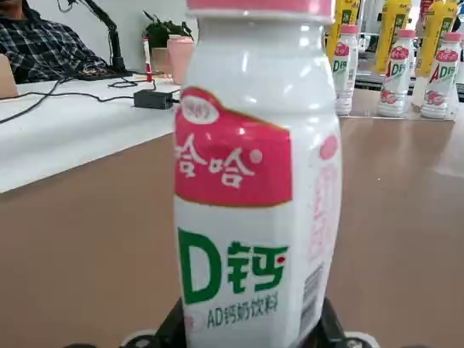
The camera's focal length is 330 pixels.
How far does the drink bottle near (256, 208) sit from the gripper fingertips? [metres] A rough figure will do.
0.09

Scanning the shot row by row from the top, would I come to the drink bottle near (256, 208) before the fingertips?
yes

